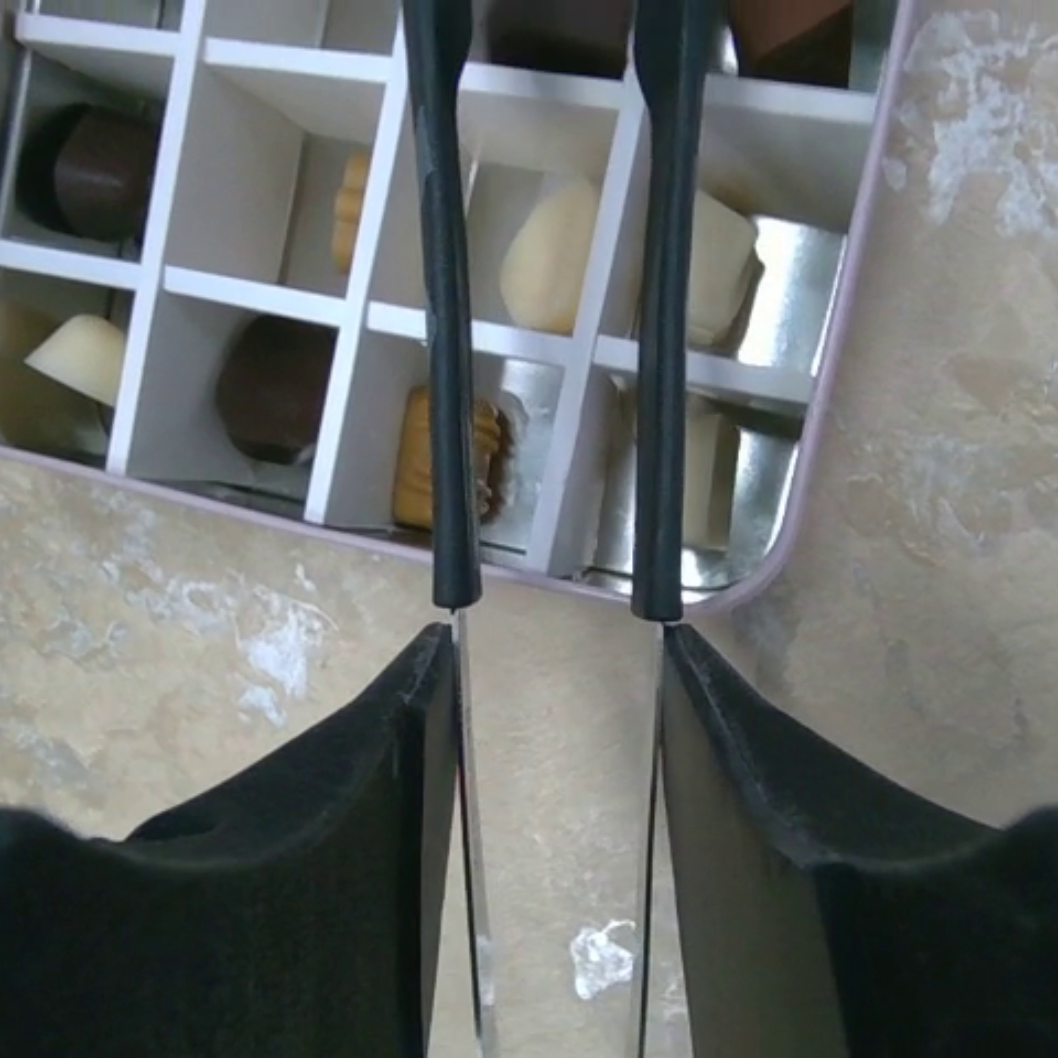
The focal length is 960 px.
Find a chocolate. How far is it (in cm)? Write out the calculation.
Location: (89, 153)
Edges: (73, 233), (99, 106)
Size in pixels = √((99 - 73)² + (233 - 106)²) = 130 px
True size ≈ 3.0 cm
Distance from the camera = focal length × true size / size in pixels = 960 × 3.0 / 130 = 22.2 cm
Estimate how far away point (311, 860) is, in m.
0.06
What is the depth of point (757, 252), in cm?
21.1
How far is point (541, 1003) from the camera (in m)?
0.23
